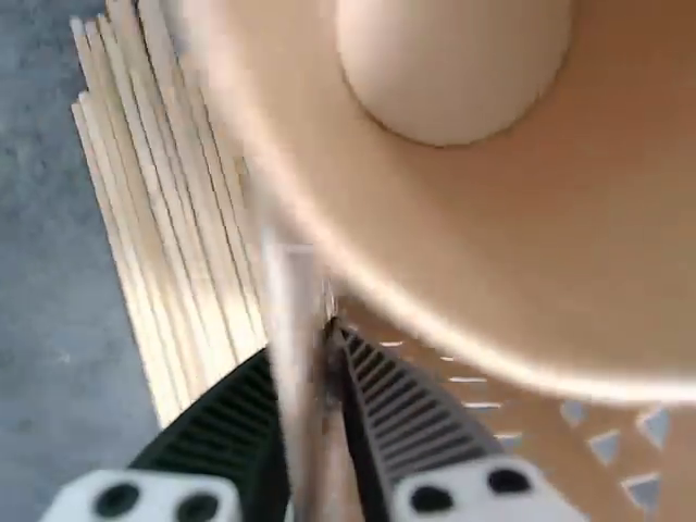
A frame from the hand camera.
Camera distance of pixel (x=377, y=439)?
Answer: 8.8 centimetres
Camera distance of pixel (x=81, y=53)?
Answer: 19.9 centimetres
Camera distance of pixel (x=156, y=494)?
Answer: 7.3 centimetres
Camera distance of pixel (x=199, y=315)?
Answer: 22.7 centimetres
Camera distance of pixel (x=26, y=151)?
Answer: 21.2 centimetres
